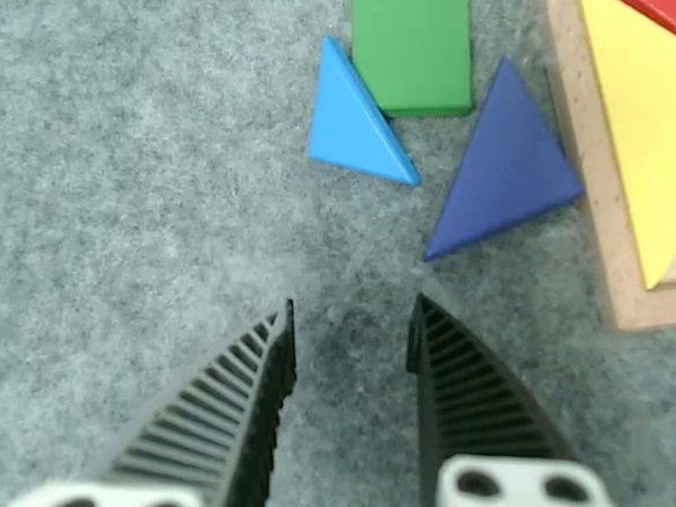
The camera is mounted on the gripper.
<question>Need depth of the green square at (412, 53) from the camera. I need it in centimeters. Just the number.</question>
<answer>15.8</answer>
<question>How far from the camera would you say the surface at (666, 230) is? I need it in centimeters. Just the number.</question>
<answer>14.2</answer>
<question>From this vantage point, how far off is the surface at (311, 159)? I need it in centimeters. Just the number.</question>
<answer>16.2</answer>
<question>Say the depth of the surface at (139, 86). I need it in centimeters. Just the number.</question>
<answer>17.4</answer>
